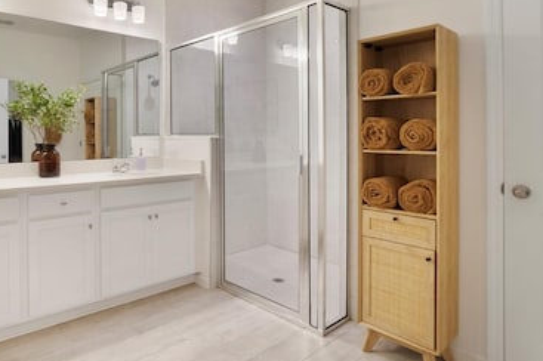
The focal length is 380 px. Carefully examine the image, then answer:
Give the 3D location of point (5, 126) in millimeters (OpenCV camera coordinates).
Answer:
(-1851, -369, 2328)

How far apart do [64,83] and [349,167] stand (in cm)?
215

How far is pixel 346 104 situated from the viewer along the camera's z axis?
8.47 ft

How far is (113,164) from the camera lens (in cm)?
298

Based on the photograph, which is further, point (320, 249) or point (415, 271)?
point (320, 249)

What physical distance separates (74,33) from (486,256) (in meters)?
3.00

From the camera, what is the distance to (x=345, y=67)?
2574 mm

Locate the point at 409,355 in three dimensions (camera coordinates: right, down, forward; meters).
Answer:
(0.71, 0.94, 2.39)

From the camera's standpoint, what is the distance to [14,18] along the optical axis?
2.31 metres

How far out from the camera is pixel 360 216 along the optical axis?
7.67 ft

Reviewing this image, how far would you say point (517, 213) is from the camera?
2.15 meters

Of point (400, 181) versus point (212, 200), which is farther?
point (212, 200)

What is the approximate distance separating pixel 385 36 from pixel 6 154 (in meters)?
2.52

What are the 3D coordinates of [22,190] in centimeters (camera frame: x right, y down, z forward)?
(-145, 6, 200)

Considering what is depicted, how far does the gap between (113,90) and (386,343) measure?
258 cm

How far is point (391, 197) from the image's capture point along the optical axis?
2.25 metres

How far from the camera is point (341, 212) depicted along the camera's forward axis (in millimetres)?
2652

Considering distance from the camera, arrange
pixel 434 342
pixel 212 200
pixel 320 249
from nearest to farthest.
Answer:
pixel 434 342 < pixel 320 249 < pixel 212 200

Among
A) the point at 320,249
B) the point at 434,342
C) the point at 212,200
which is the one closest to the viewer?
the point at 434,342

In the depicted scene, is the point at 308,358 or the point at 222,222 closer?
the point at 308,358

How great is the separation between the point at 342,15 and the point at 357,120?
0.72 meters

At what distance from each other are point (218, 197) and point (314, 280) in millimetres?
983

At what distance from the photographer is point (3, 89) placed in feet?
7.54
